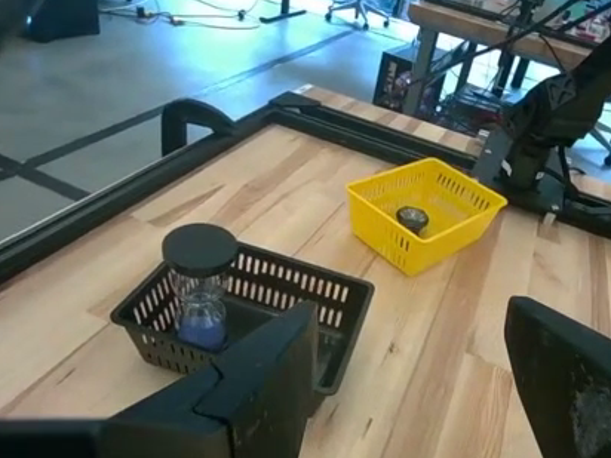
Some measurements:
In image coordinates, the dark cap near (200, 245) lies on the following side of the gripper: left.
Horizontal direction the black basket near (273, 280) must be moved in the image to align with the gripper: right.
